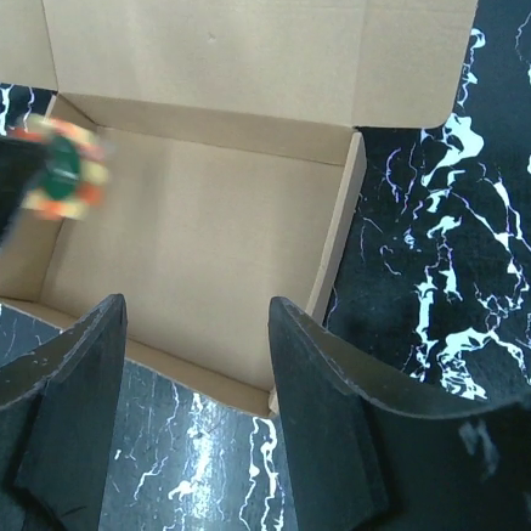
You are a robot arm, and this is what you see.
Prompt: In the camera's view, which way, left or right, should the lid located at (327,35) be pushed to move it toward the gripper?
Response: Left

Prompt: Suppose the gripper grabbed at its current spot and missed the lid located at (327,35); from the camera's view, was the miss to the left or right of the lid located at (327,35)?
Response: Left

